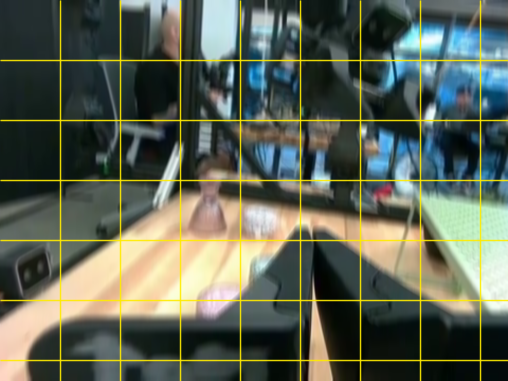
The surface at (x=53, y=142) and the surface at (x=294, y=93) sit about 303.2 cm from each other.
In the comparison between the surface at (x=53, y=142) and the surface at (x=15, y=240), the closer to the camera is the surface at (x=15, y=240).
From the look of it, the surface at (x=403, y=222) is 72.7 cm from the camera.
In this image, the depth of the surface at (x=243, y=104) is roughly 207.3 cm.
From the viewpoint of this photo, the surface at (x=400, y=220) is 72.7 cm away.
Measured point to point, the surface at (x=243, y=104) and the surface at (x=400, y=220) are 151.5 cm apart.
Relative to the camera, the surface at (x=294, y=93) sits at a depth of 32.0 cm.
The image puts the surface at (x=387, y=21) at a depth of 30.9 cm.
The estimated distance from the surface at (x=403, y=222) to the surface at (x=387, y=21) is 51.7 cm.
